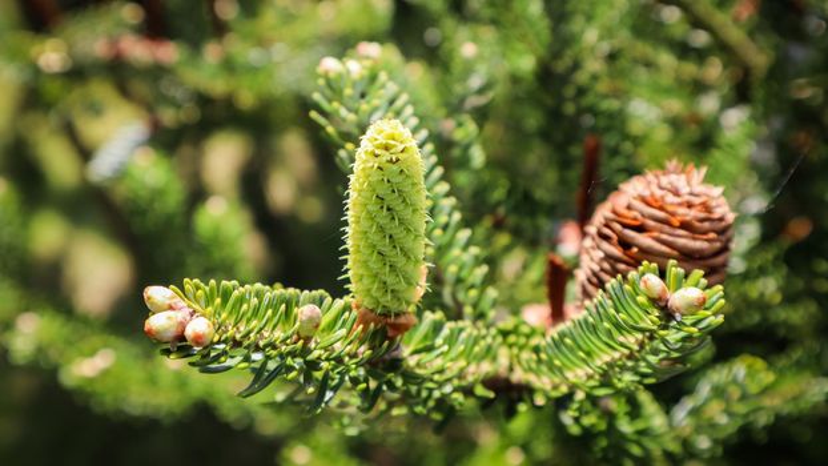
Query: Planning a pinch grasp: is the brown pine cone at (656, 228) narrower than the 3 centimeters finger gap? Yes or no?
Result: No
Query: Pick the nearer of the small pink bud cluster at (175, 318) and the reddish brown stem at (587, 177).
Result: small pink bud cluster
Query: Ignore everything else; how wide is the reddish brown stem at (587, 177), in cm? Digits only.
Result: 0.5
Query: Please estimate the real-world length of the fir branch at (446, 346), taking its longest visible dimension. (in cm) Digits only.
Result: 15.3
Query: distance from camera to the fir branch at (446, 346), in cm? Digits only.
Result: 33.6
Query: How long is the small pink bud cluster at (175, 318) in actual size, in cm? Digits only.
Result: 2.0
